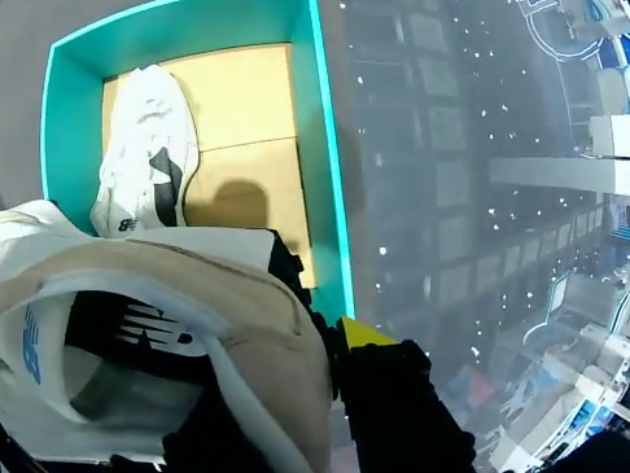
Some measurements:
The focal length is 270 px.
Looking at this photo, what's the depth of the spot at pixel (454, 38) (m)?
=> 0.367
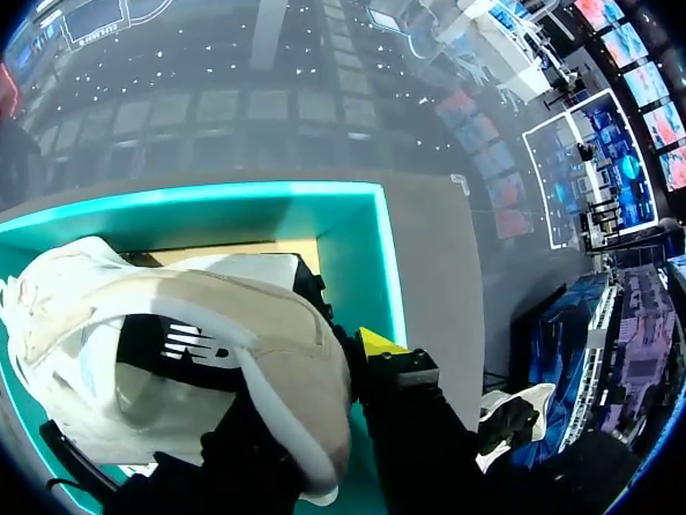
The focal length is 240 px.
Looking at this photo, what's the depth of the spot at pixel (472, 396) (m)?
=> 0.349
